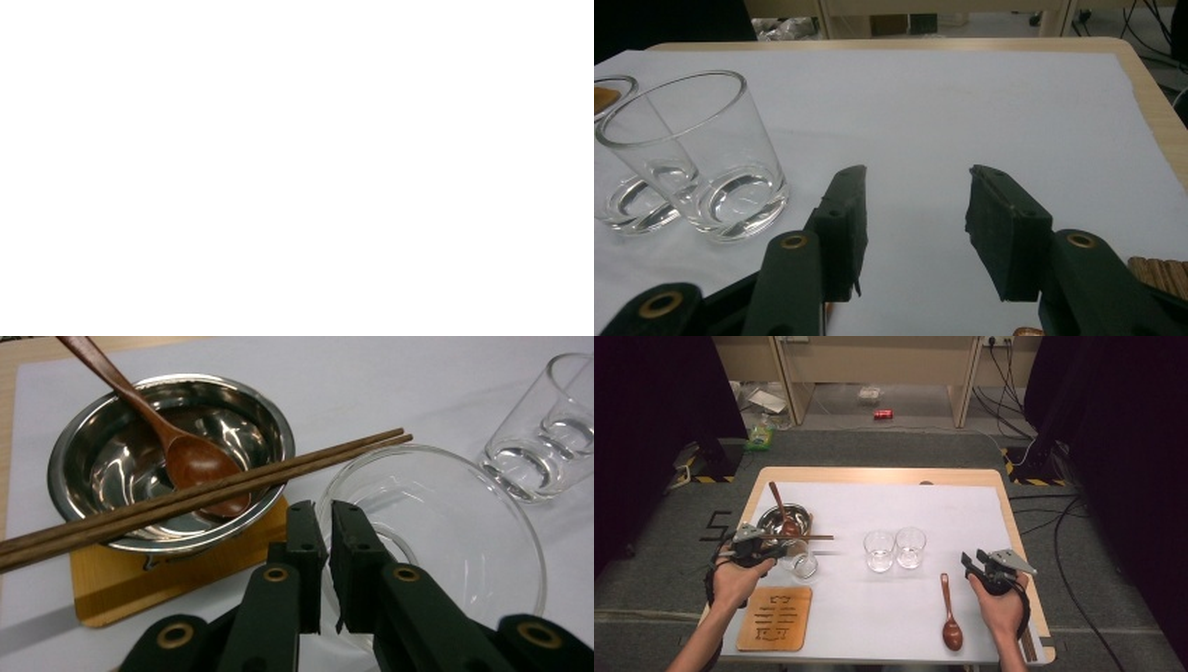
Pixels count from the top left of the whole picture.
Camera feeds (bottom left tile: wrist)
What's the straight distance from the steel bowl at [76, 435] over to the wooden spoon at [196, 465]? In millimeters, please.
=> Estimated: 70 millimeters.
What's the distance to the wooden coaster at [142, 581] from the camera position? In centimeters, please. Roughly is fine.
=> 18 centimeters from the camera.
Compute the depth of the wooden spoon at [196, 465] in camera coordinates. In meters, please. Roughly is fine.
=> I'd say 0.20 meters.
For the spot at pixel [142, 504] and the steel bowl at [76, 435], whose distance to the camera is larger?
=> My answer is the steel bowl at [76, 435].
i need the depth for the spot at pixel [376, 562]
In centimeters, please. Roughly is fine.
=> Around 8 centimeters.
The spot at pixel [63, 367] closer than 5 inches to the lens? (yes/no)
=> No
